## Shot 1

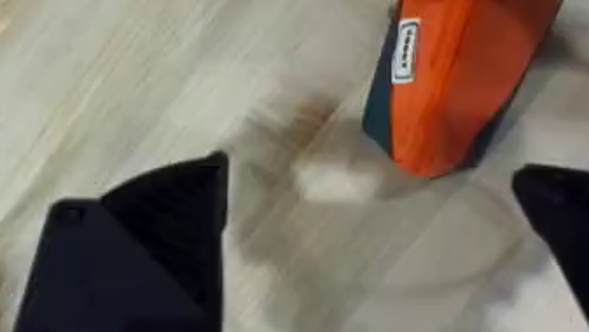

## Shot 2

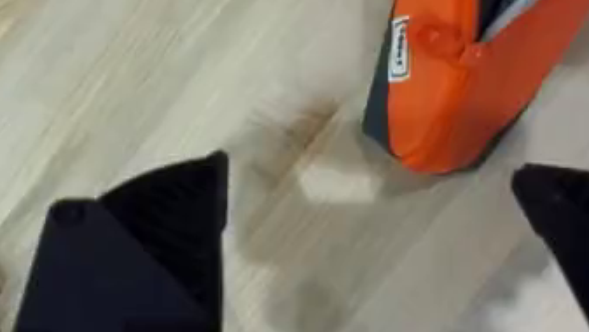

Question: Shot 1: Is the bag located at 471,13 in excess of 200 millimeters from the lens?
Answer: Yes

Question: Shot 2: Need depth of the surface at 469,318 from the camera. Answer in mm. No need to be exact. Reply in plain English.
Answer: Roughly 411 millimeters from the viewpoint.

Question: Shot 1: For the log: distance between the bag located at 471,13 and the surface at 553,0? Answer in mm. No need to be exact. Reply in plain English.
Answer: roughly 74 millimeters

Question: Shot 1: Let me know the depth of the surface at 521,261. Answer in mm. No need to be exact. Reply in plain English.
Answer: Its depth is about 409 millimeters.

